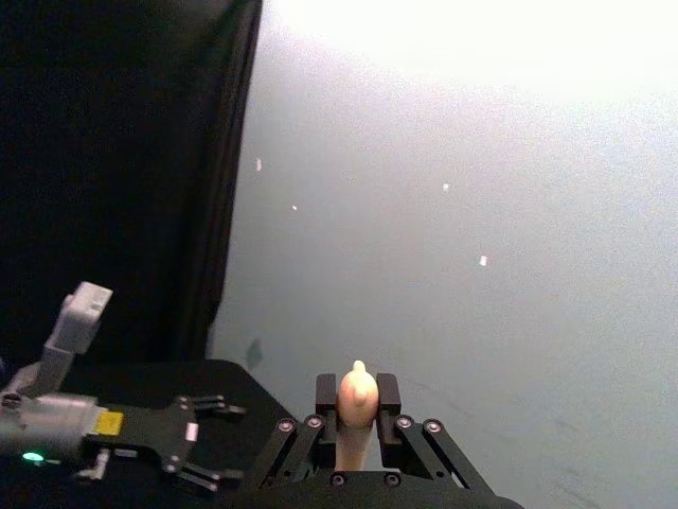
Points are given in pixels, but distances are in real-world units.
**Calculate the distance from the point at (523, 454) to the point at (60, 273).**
roughly 0.95 metres

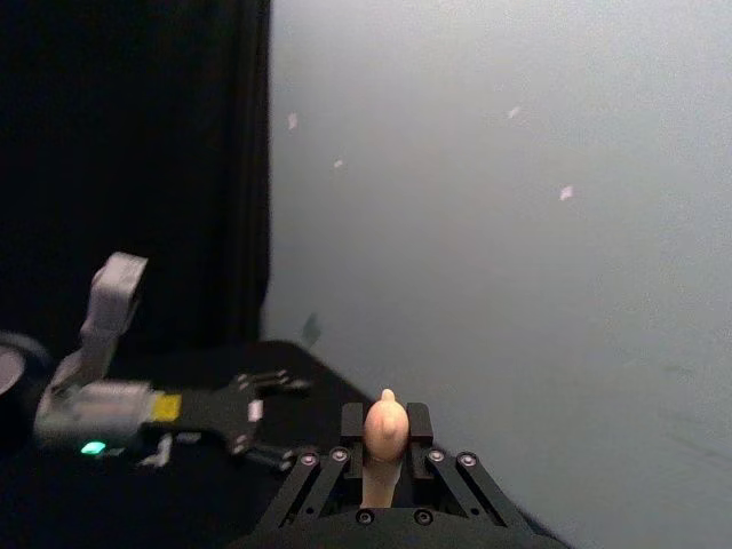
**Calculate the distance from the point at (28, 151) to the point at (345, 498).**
roughly 0.97 metres

